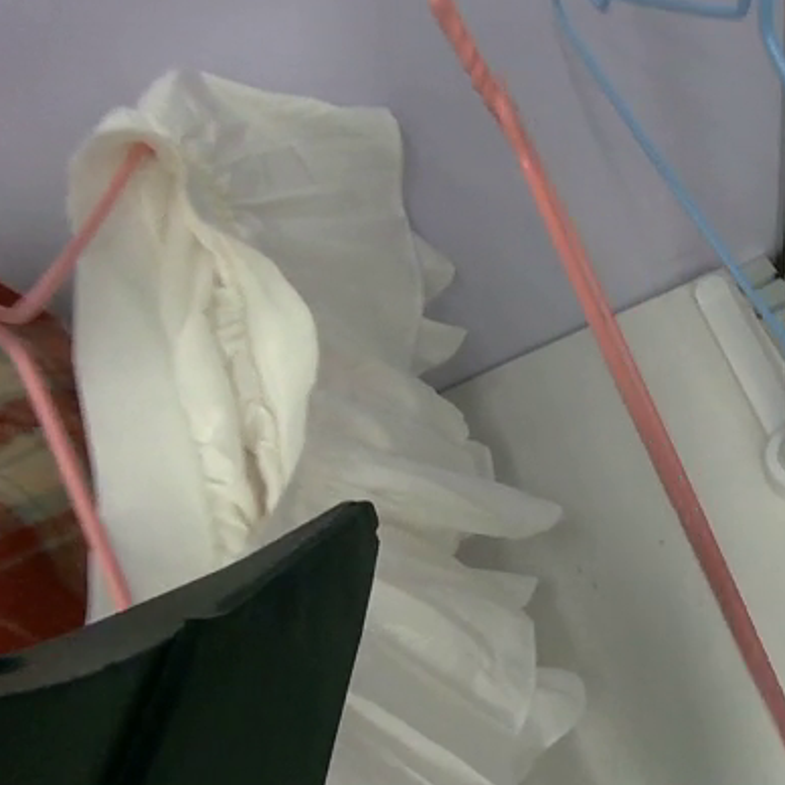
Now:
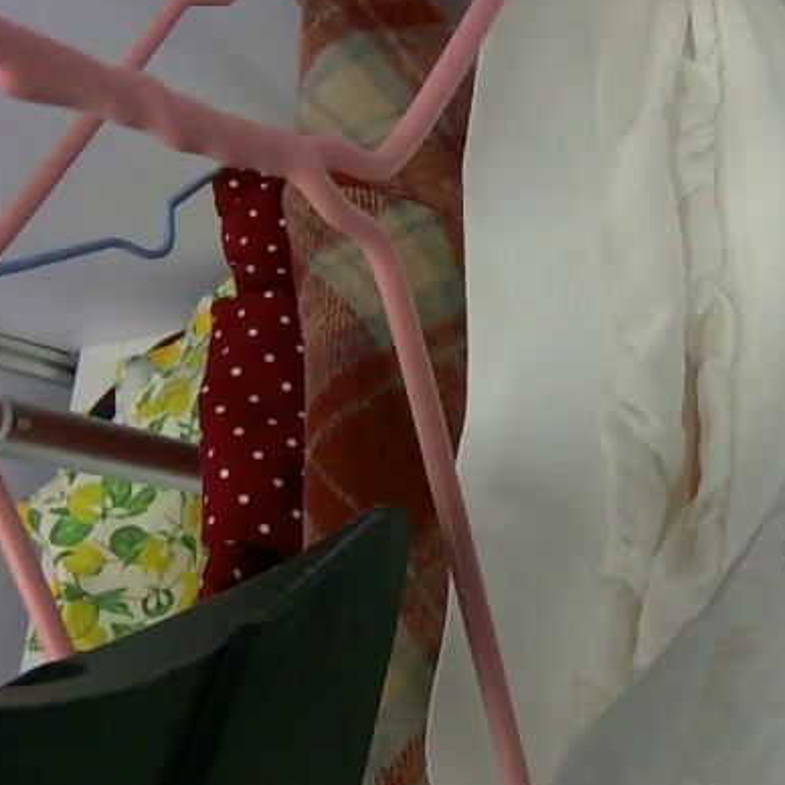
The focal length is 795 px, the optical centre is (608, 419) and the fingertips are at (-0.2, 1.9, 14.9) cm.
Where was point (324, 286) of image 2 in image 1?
out of view
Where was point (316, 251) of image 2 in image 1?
out of view
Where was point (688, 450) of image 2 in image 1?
[256, 501]
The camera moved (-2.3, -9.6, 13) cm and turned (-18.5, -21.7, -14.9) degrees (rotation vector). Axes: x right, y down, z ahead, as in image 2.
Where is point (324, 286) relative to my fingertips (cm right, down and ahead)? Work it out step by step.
Match in image 1: out of view, so can't triangulate
Depth ≈ 24.8 cm
Right of the camera = (x − centre x) × depth ÷ focal length = (324 − 608) × 24.8 ÷ 795 = -8.9 cm
Down from the camera = (y − centre y) × depth ÷ focal length = (286 − 419) × 24.8 ÷ 795 = -4.1 cm
From the fingertips = (right, down, depth) − fingertips = (-8.9, -4.1, 24.8) − (-0.2, 1.9, 14.9) = (-8.7, -6.0, 9.9) cm
If I closed now, would that point be between the fingertips? no
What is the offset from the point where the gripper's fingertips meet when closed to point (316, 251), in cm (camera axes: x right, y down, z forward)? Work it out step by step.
Match in image 1: out of view, so can't triangulate
Depth ≈ 25.2 cm
Right of the camera = (x − centre x) × depth ÷ focal length = (316 − 608) × 25.2 ÷ 795 = -9.3 cm
Down from the camera = (y − centre y) × depth ÷ focal length = (251 − 419) × 25.2 ÷ 795 = -5.3 cm
From the fingertips = (right, down, depth) − fingertips = (-9.3, -5.3, 25.2) − (-0.2, 1.9, 14.9) = (-9.1, -7.2, 10.3) cm
If I closed now, would that point be between the fingertips? no
